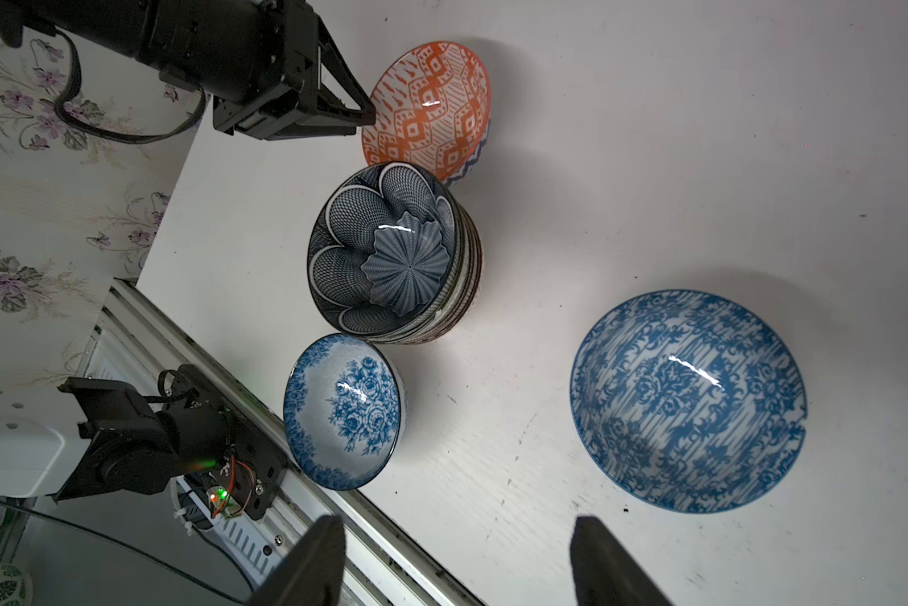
| Up/down (gripper camera) from the gripper axis to the orange geometric bowl seen at column 433, row 94 | Up |
| fingertip plane to the blue-and-white lattice bowl seen at column 346, row 393 | 23 cm |
| the blue patterned bowl seen at column 687, row 395 separation from fingertips | 23 cm |
